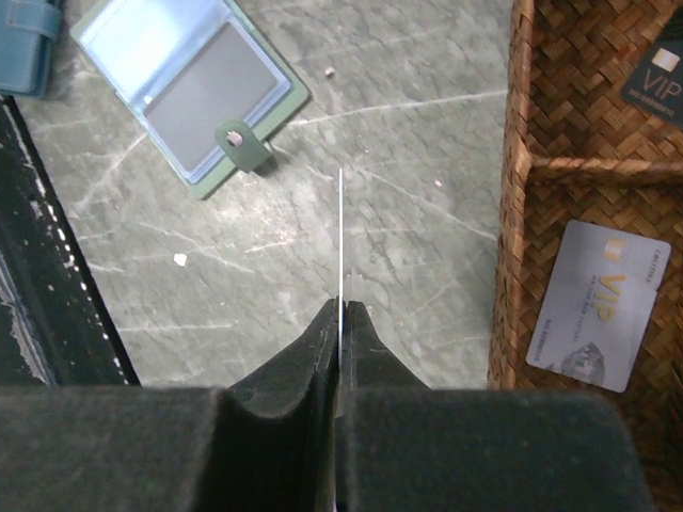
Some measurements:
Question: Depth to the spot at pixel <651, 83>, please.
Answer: The spot at pixel <651, 83> sits 237 mm from the camera.

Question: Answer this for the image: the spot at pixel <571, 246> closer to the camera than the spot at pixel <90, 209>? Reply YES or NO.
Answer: YES.

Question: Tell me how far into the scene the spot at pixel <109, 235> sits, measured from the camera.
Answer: From the lens, the spot at pixel <109, 235> is about 342 mm away.

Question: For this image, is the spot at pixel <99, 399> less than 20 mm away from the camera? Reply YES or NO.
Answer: NO.

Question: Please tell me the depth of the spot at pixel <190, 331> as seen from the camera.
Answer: From the lens, the spot at pixel <190, 331> is about 326 mm away.

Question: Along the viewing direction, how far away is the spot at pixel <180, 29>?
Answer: From where the picture was taken, the spot at pixel <180, 29> is about 308 mm away.

